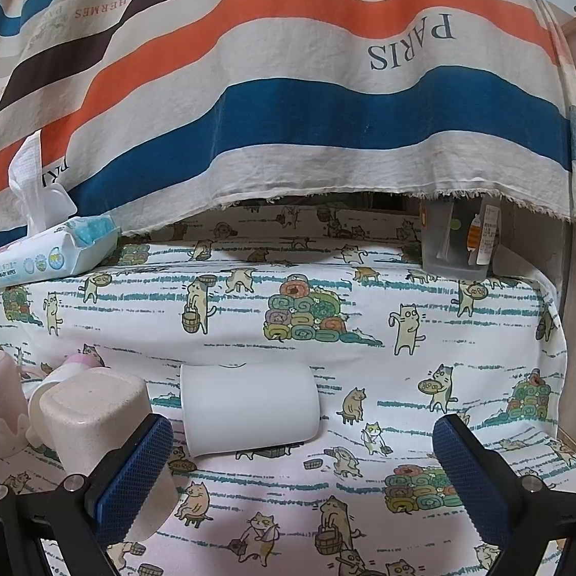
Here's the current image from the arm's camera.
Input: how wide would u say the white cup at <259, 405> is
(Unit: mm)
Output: Approx. 70 millimeters.
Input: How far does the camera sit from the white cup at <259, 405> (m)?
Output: Approx. 0.237 meters.
